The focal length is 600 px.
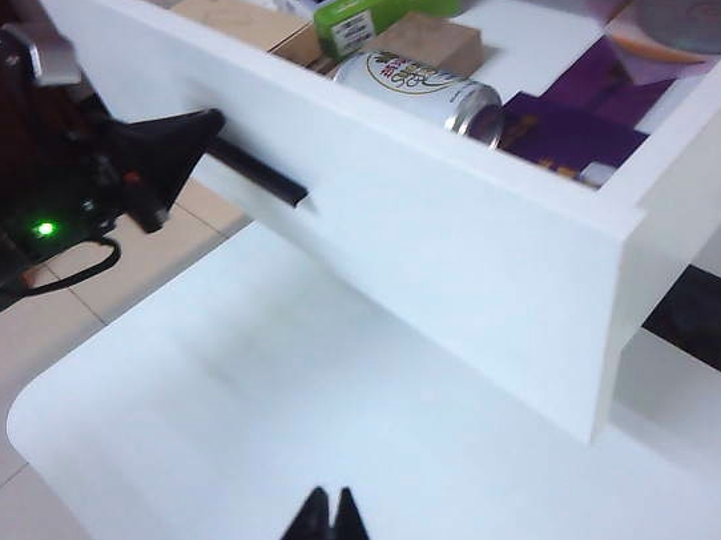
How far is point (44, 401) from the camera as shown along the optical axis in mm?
611

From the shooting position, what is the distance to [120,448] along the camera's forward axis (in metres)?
0.558

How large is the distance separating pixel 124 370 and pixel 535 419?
397 millimetres

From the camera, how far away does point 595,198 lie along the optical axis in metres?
0.242

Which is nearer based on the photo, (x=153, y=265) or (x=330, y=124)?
(x=330, y=124)

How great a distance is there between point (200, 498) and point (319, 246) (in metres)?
0.234

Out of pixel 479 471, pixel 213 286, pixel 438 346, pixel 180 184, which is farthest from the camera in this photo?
pixel 213 286

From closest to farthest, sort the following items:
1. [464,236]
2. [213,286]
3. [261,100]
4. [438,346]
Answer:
[464,236]
[261,100]
[438,346]
[213,286]

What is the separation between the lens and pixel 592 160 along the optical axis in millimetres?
422

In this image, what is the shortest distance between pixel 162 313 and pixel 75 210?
0.947 ft

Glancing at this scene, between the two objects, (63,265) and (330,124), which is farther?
(63,265)

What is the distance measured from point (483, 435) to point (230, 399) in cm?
23.3

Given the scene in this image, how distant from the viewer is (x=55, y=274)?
1.817 metres

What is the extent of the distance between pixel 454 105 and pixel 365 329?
25.7cm

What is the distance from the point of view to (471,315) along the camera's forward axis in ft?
1.184

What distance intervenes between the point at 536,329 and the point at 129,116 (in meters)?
0.463

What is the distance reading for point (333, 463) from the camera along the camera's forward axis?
1.664 feet

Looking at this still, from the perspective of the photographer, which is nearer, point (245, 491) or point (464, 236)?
point (464, 236)

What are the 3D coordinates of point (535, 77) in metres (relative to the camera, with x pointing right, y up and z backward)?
(0.145, 0.160, -0.496)

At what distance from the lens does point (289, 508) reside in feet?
1.610

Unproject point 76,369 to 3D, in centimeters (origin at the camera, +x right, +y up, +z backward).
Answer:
(-28.6, -10.0, -62.8)

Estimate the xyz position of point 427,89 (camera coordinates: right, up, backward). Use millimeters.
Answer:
(47, 126, -418)

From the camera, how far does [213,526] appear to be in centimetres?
49.4
